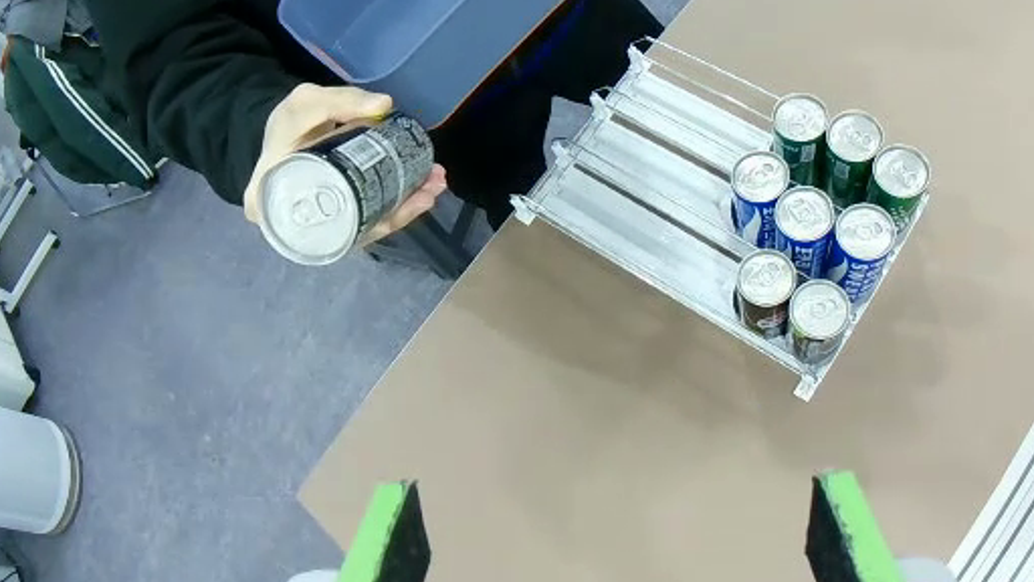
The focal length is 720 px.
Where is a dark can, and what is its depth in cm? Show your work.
Location: (766, 273)
Edge pixels: (736, 287), (790, 297)
Apparent span = √((790 - 736)² + (297 - 287)²) = 55 px
Actual span ≈ 4.7 cm
Depth = focal length × actual span / apparent span = 720 × 4.7 / 55 = 61.5 cm
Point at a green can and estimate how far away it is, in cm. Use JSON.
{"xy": [901, 168], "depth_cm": 60.1}
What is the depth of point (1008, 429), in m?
0.638
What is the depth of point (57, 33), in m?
1.501
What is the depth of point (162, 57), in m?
0.585
